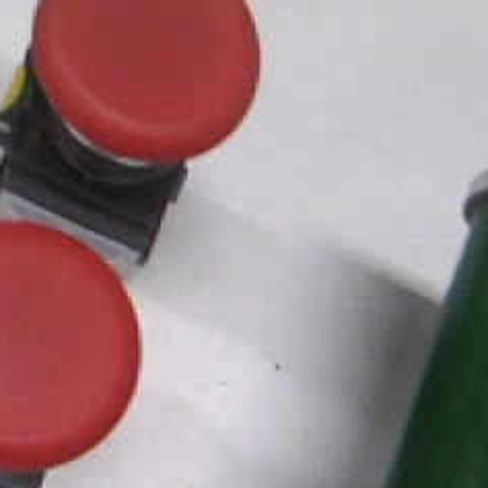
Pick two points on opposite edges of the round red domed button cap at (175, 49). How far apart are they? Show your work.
Physical span ≈ 3.7 cm
Edges: (33, 49), (258, 49)
Apparent span = 258 − 33 = 225 px
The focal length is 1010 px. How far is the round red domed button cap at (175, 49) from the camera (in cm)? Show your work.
Distance = focal length × physical span ÷ apparent span = 1010 × 3.7 ÷ 225 = 16.6 cm
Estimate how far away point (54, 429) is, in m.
0.151
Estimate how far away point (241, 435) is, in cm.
23.6
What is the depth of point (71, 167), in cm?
19.6
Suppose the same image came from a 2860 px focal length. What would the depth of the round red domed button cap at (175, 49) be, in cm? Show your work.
Distance = focal length × physical span ÷ apparent span = 2860 × 3.7 ÷ 225 = 47.0 cm
